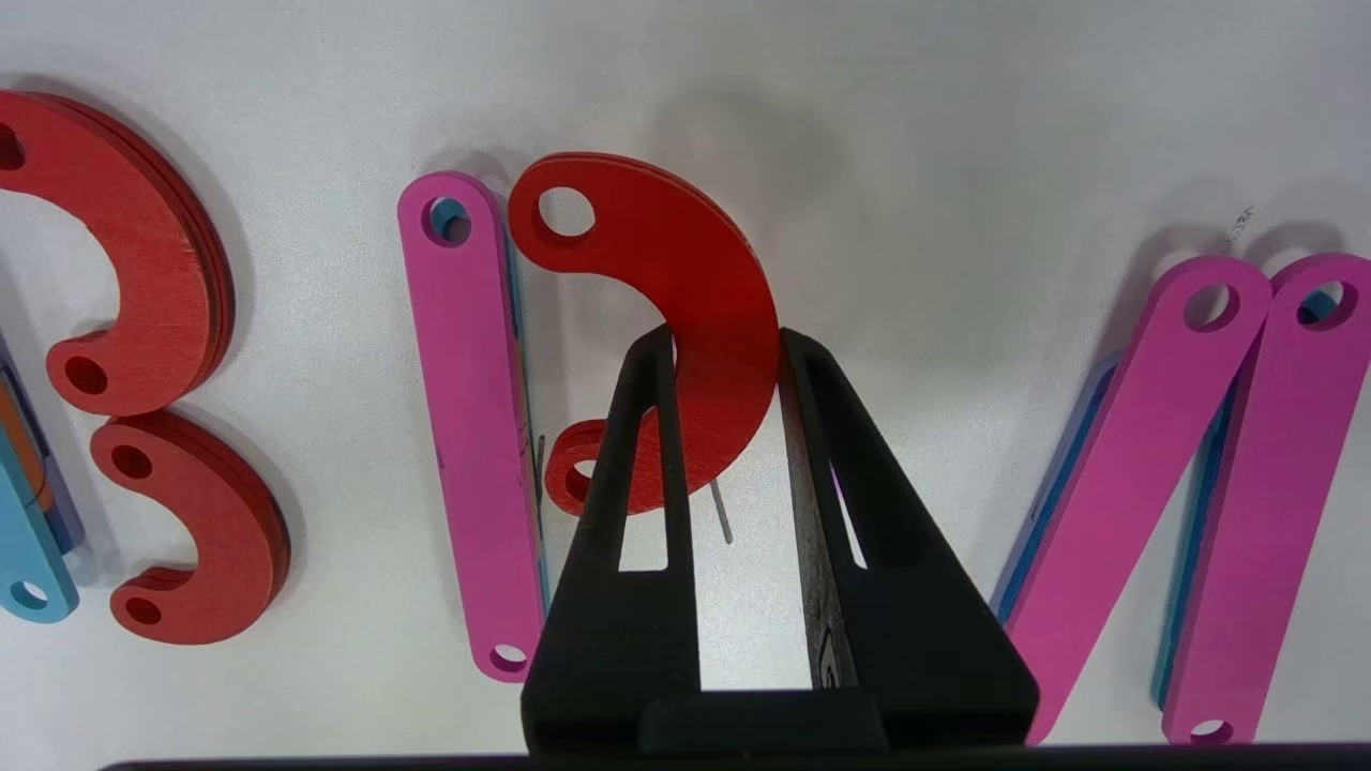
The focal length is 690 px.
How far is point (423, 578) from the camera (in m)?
0.184
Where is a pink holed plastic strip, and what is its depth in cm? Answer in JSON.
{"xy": [458, 282], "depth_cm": 13.8}
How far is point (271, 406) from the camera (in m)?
0.166
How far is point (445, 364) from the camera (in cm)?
14.6
